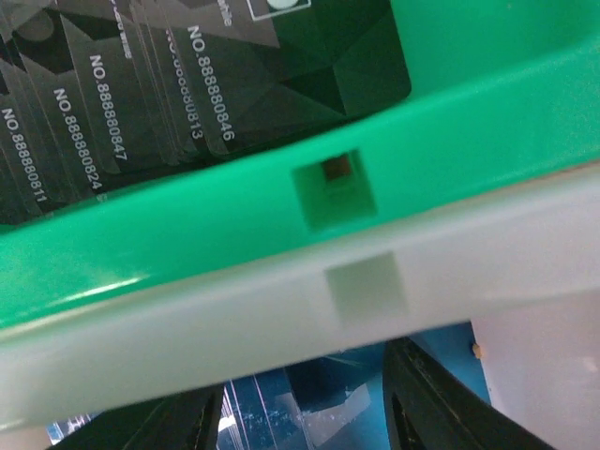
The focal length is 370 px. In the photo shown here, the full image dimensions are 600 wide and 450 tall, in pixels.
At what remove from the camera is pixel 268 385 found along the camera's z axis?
0.13 m

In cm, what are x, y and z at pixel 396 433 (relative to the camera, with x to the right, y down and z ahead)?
(2.3, 4.9, 8.5)

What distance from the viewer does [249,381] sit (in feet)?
0.41

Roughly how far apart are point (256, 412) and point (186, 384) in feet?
0.28

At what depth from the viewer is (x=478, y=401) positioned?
61 mm

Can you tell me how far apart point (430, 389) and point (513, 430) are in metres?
0.01

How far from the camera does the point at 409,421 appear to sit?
0.08 meters

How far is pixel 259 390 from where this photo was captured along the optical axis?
0.13 meters

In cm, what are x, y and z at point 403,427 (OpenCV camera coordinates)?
(2.4, 4.6, 8.3)

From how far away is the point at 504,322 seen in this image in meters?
0.11

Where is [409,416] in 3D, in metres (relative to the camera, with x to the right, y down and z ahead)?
(0.024, 0.042, 0.079)

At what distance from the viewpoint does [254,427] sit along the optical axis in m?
0.13

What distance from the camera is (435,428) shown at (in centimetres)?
6.4

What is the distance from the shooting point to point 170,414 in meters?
0.06
